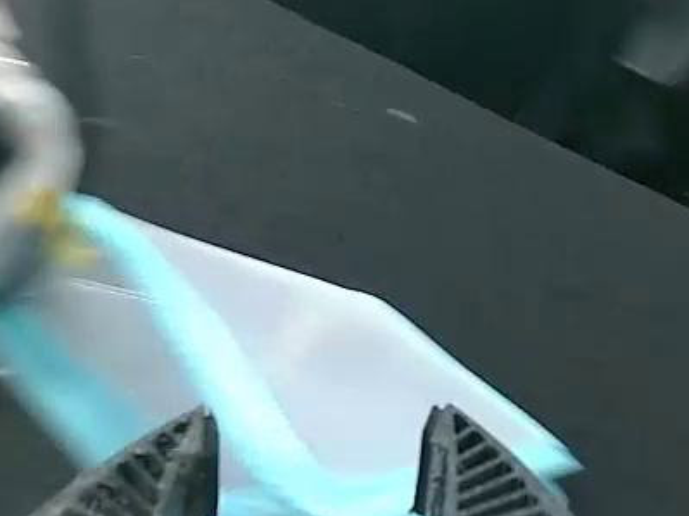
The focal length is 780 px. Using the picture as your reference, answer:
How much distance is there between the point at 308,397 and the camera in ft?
1.068

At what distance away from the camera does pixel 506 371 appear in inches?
13.80

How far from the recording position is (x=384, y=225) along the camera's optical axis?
402mm

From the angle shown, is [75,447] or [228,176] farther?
[228,176]

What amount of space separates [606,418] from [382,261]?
0.400ft

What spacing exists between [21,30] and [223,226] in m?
0.207

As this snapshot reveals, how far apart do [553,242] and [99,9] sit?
31.8 cm

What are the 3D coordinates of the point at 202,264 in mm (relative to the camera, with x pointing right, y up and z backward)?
(-67, -3, -368)

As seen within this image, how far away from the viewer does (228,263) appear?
37.1cm

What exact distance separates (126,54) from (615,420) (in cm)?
34.1

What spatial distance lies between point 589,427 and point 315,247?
5.81 inches

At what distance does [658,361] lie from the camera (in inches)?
14.46

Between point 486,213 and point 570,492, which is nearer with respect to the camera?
point 570,492

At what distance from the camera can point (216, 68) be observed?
0.476 meters

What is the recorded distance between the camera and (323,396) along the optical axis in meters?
0.327

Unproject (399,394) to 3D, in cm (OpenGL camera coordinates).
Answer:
(2.3, -5.8, -33.3)

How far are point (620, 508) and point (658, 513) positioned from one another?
15 mm

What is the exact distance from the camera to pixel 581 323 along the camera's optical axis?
0.376 metres

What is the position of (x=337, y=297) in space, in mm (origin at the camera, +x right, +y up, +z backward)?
(-3, -19, -365)

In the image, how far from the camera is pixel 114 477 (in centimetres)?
10.4
